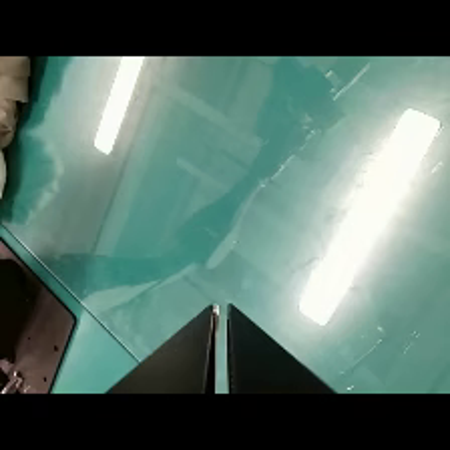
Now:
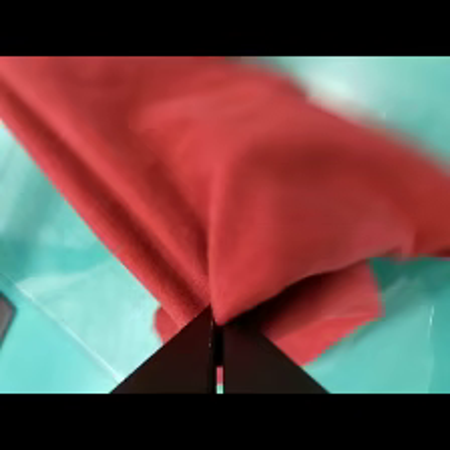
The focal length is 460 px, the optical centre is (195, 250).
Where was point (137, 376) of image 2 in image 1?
on the gripper
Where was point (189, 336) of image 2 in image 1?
on the gripper
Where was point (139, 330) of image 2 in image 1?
hidden
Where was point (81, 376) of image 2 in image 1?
hidden
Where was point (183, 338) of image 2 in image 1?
on the gripper
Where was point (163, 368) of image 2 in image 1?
on the gripper
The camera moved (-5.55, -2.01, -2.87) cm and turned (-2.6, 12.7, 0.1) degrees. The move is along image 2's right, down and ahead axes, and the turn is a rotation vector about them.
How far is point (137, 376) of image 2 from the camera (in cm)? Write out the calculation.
Match in image 1: it moves with the camera, so can't triangulate
Estimated depth ~ 11.2 cm
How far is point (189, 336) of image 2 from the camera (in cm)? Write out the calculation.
Match in image 1: it moves with the camera, so can't triangulate
Estimated depth ~ 13.7 cm
